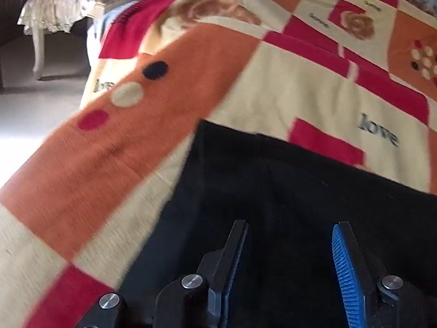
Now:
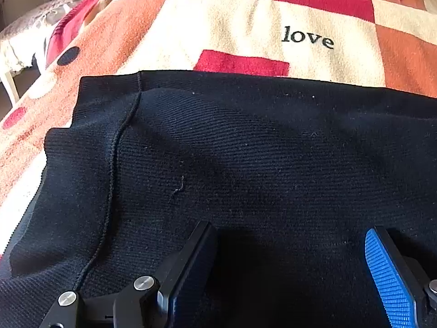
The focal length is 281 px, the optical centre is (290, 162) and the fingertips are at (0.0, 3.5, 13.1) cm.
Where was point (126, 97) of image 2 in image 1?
[251, 162]
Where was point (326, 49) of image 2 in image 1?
[392, 145]
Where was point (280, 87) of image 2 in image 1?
[370, 184]
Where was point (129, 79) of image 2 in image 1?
[247, 139]
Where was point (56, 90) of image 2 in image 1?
[145, 107]
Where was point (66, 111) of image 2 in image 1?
[166, 141]
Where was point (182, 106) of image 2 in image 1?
[300, 187]
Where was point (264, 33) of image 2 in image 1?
[346, 116]
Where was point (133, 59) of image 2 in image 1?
[227, 102]
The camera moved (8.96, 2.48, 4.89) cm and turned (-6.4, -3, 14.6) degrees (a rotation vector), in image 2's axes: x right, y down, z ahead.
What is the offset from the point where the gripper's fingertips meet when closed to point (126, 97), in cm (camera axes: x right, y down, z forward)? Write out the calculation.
Same point in image 1: (251, 162)
Lens distortion: too large to triangulate
Depth ≈ 15.5 cm
Right of the camera ≈ -10.6 cm
Down from the camera ≈ -4.2 cm
Offset = (right, down, depth) - fingertips = (-10.6, -4.2, 15.5) - (0.0, 3.5, 13.1) = (-10.6, -7.7, 2.4) cm
Between the fingers? no
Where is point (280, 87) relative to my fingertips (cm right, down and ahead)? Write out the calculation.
Same point in image 1: (370, 184)
Lens distortion: small
Without the rotation = (370, 184) rotated by (6.4, 3, -14.6) degrees = (385, 130)
Parallax in x = 385 - 280 = 105 px
Pixels from centre = 385 - 290 = 95 px
Depth = (focal length × move right - pixels from centre × move ahead) / parallax = (281 × 8.96 - 95 × 4.89) / 105 = (2517.76 - 464.55) / 105 = 2053.21 / 105 = 19.6 cm
Right of the camera ≈ -0.7 cm
Down from the camera ≈ -5.4 cm
Offset = (right, down, depth) - fingertips = (-0.7, -5.4, 19.6) - (0.0, 3.5, 13.1) = (-0.7, -8.9, 6.5) cm
Between the fingers? no
